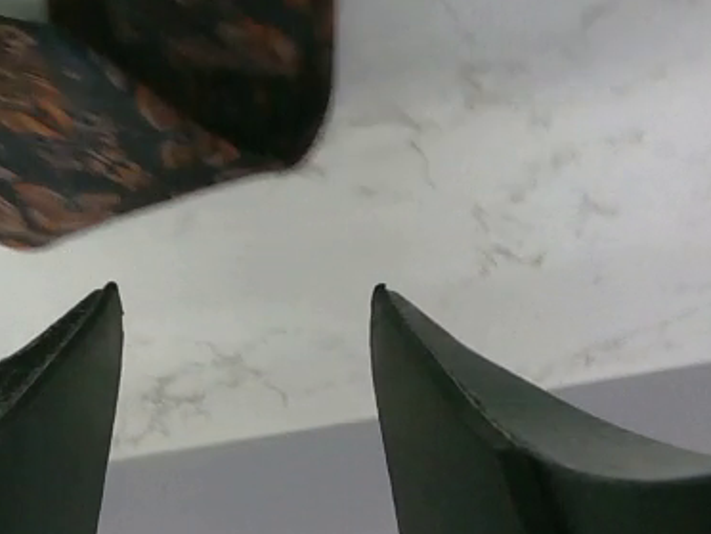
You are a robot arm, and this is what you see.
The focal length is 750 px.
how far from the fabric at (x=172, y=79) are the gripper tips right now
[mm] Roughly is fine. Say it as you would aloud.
Sixty-five millimetres
